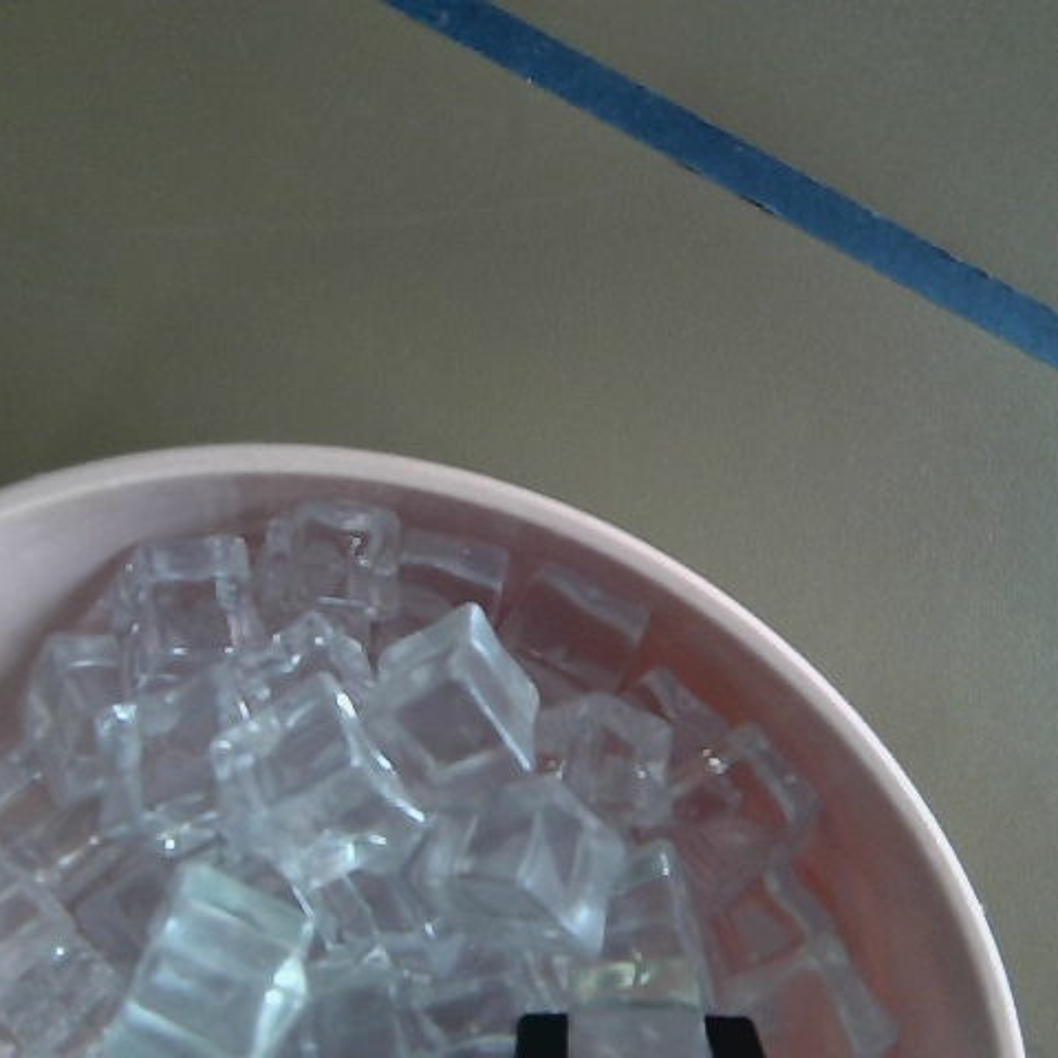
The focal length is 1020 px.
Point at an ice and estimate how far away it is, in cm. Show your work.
Position in the image: (452, 710)
Opposite edges: (410, 635), (494, 785)
Size in pixels = sqrt((494 - 410)**2 + (785 - 635)**2) = 172 px
Actual size ~ 2.9 cm
Depth = focal length * actual size / size in pixels = 1020 * 2.9 / 172 = 17.2 cm
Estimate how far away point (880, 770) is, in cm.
12.8
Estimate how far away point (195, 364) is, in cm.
22.5
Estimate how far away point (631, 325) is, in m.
0.219
